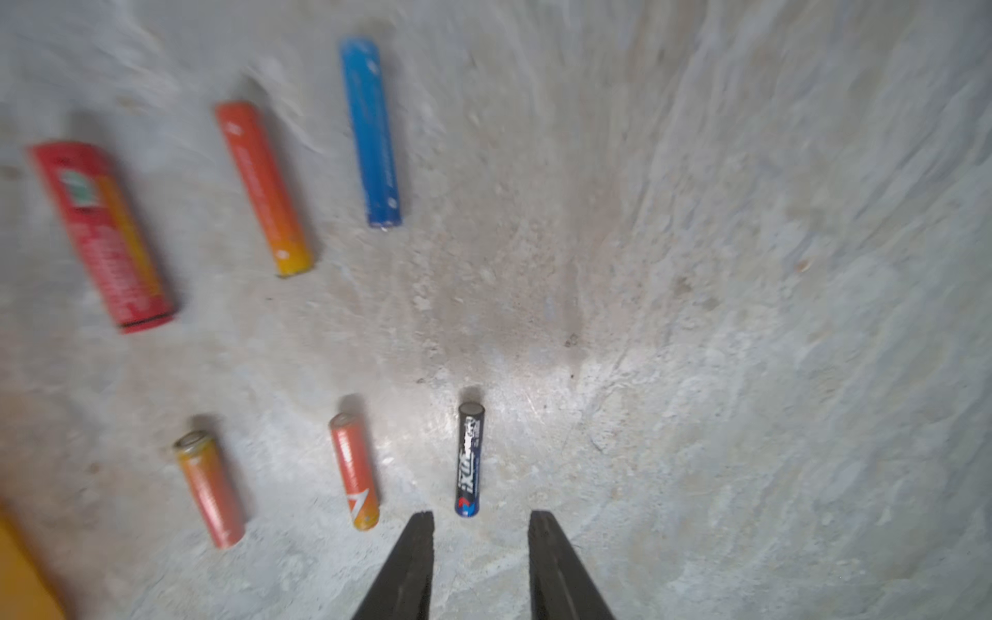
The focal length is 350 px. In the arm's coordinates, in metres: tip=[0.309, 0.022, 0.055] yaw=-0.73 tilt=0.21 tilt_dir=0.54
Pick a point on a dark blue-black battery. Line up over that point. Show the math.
Dark blue-black battery: at (470, 412)
Spot straight below the gripper: (476, 444)
Gap right in the picture ~ -0.003 m
Gap up in the picture ~ 0.012 m
Picture right, in the arm's axes = (cos(yaw), sin(yaw)) = (cos(-0.73), sin(-0.73)) = (0.745, -0.667)
Picture up, in the arm's axes = (-sin(yaw), cos(yaw)) = (0.667, 0.745)
Move = gap right * picture right + gap up * picture up = -0.003 * (0.745, -0.667) + 0.012 * (0.667, 0.745) = (0.006, 0.011) m
New position = tip + move = (0.309, 0.022) + (0.006, 0.011) = (0.315, 0.033) m
Length of the move = sqrt(0.006**2 + 0.011**2) = 0.013 m
Lined up before the move (within 0.02 m)? 0.013 < 0.02, so yes
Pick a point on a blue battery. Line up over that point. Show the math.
Blue battery: at (359, 52)
Spot straight below the gripper: (476, 444)
Gap right in the picture ~ -0.033 m
Gap up in the picture ~ 0.114 m
Picture right, in the arm's axes = (cos(yaw), sin(yaw)) = (cos(-0.73), sin(-0.73)) = (0.745, -0.667)
Picture up, in the arm's axes = (-sin(yaw), cos(yaw)) = (0.667, 0.745)
Move = gap right * picture right + gap up * picture up = -0.033 * (0.745, -0.667) + 0.114 * (0.667, 0.745) = (0.051, 0.107) m
New position = tip + move = (0.309, 0.022) + (0.051, 0.107) = (0.360, 0.129) m
Length of the move = sqrt(0.051**2 + 0.107**2) = 0.119 m
Lined up before the move (within 0.02 m)? 0.119 >= 0.02, so no
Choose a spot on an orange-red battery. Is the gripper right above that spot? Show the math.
Orange-red battery: at (198, 455)
Spot straight below the gripper: (476, 444)
Gap right in the picture ~ -0.098 m
Gap up in the picture ~ 0.001 m
Picture right, in the arm's axes = (cos(yaw), sin(yaw)) = (cos(-0.73), sin(-0.73)) = (0.745, -0.667)
Picture up, in the arm's axes = (-sin(yaw), cos(yaw)) = (0.667, 0.745)
Move = gap right * picture right + gap up * picture up = -0.098 * (0.745, -0.667) + 0.001 * (0.667, 0.745) = (-0.072, 0.066) m
New position = tip + move = (0.309, 0.022) + (-0.072, 0.066) = (0.237, 0.088) m
Length of the move = sqrt((-0.072)**2 + 0.066**2) = 0.098 m
Lined up (within 0.02 m)? 0.098 >= 0.02, so no
